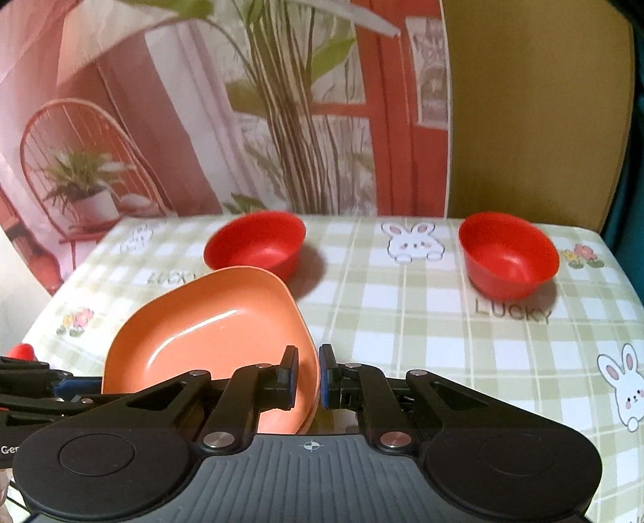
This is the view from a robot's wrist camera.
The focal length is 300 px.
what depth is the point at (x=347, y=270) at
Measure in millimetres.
About 346 mm

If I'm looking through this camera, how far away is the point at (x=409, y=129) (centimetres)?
About 34.6 cm

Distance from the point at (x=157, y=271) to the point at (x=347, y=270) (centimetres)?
About 27.6 cm

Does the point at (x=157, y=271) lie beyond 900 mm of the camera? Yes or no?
No

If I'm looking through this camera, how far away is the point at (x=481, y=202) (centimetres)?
About 39.5 cm

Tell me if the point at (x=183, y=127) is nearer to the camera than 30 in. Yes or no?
Yes

